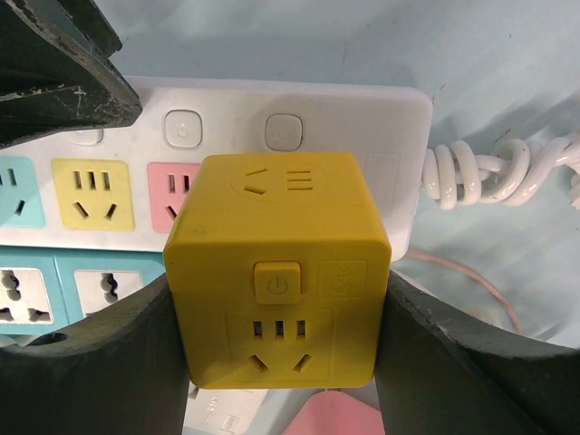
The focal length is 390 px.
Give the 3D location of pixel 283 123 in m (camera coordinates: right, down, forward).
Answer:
(-0.003, -0.038, 0.159)

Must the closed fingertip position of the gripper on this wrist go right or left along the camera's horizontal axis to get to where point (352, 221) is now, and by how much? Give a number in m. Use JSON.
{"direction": "right", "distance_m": 0.020}

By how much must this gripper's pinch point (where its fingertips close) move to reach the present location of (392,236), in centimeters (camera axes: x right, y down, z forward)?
(5.0, -0.9, 3.0)

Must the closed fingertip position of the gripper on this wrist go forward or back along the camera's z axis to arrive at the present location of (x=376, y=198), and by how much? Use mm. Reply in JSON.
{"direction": "forward", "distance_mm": 23}

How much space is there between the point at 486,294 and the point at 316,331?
0.529 feet

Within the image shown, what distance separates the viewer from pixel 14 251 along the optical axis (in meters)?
0.18

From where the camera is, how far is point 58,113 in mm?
124

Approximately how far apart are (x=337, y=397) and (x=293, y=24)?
20.0cm

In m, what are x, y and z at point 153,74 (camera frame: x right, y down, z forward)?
(-0.063, -0.066, 0.179)

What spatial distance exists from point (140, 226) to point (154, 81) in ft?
0.21

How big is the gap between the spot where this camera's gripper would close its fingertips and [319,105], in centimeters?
6.5

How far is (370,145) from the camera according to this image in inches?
6.41

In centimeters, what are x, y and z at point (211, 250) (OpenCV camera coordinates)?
(-2.0, 0.8, 9.8)

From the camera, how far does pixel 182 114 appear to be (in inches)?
6.19

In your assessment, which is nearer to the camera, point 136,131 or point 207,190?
point 207,190

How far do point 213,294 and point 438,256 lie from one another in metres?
0.15

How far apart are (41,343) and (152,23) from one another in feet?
0.49

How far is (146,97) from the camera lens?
155 mm

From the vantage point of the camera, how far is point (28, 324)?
0.20m

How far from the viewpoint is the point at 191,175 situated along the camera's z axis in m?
0.17

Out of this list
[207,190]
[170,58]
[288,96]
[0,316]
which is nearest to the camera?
[207,190]

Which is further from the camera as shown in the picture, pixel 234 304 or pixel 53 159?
pixel 53 159

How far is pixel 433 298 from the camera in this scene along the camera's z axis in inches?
3.88

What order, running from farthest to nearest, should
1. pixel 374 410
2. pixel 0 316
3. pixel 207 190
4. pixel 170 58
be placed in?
pixel 374 410 → pixel 0 316 → pixel 170 58 → pixel 207 190

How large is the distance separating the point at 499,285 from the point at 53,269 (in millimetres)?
240

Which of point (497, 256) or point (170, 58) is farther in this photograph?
point (497, 256)

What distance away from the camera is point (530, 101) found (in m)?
0.19
